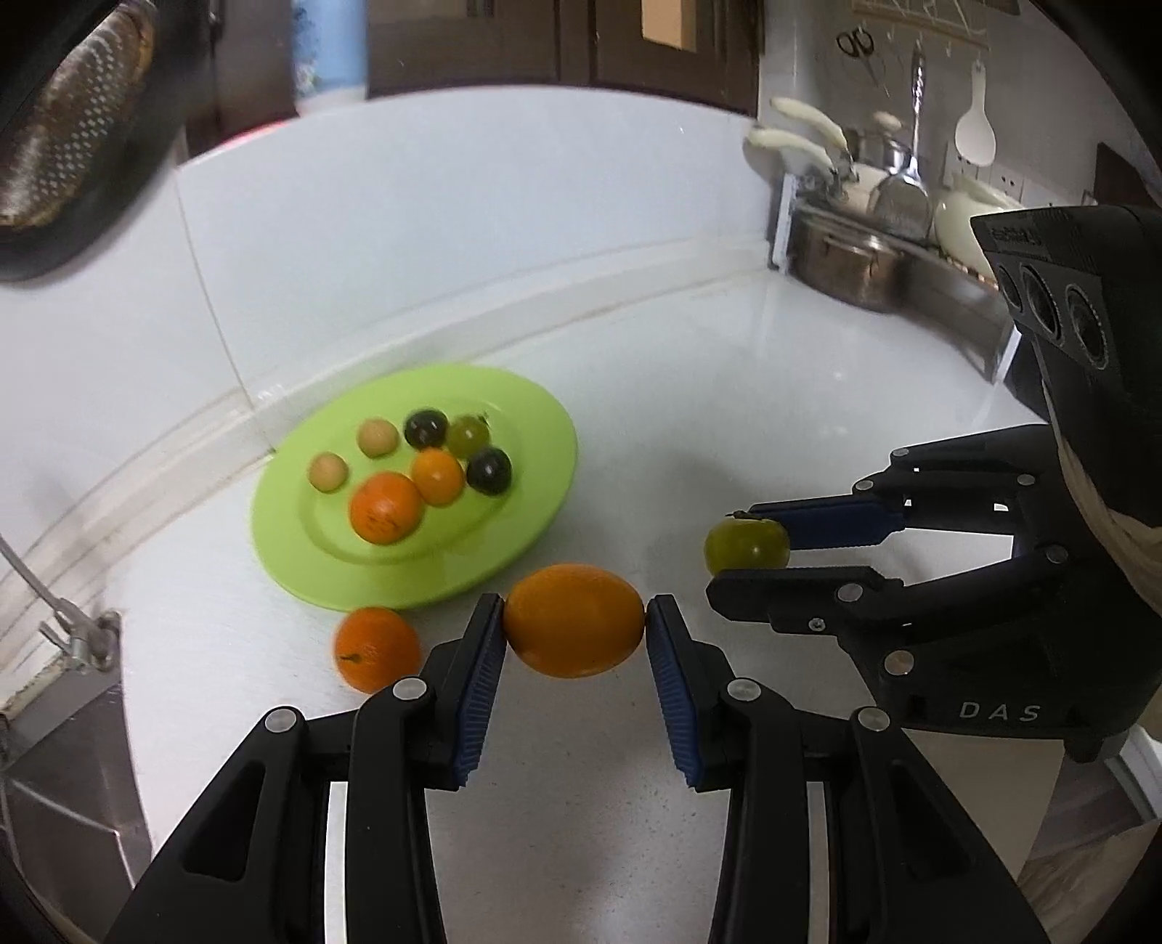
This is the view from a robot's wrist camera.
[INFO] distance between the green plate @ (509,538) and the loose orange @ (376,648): 88 mm
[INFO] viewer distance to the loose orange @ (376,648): 162 mm
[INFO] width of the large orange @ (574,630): 37 mm
